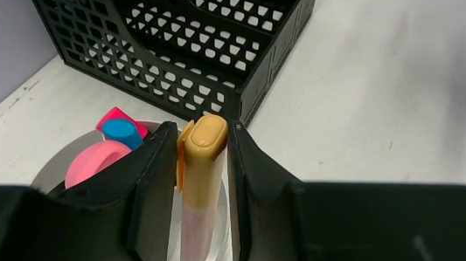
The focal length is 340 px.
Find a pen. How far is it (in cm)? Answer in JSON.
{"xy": [206, 140], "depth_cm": 13.0}
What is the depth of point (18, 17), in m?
0.39
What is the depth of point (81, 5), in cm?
33.1
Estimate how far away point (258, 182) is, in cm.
8.3
